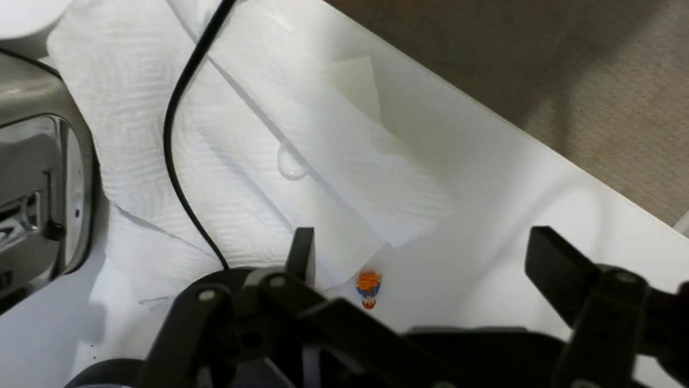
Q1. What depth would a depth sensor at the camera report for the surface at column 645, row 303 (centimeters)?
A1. Approximately 10.5 centimetres

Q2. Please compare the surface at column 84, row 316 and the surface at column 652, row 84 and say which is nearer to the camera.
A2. The surface at column 84, row 316

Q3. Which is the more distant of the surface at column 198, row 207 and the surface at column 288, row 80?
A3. The surface at column 198, row 207

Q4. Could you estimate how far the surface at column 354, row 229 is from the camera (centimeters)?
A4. Approximately 31.9 centimetres

